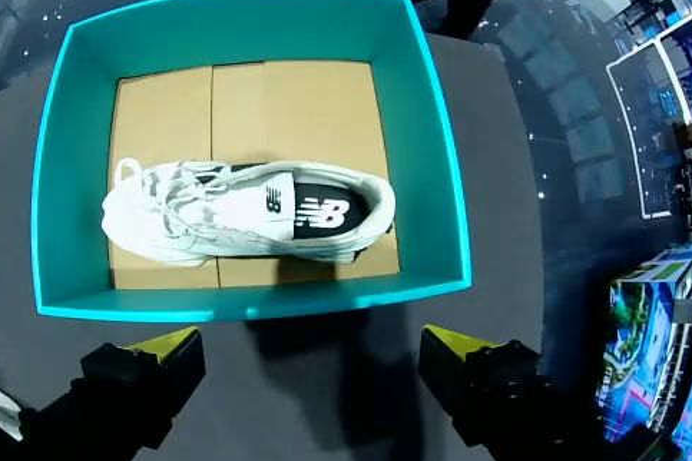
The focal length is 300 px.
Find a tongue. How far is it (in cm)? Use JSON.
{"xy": [258, 205], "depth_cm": 24.0}
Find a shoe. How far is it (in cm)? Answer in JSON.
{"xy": [188, 212], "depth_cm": 24.1}
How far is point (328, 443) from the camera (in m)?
0.33
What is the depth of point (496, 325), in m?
0.37
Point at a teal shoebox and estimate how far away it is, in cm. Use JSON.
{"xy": [284, 22], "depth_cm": 28.0}
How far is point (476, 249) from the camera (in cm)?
37.7
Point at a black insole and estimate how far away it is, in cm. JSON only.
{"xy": [328, 209], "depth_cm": 29.6}
